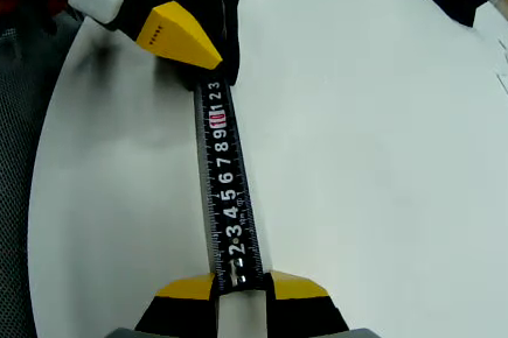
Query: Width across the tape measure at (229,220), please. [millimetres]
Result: 24 mm
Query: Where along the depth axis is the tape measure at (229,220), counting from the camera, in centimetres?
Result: 12.4 cm
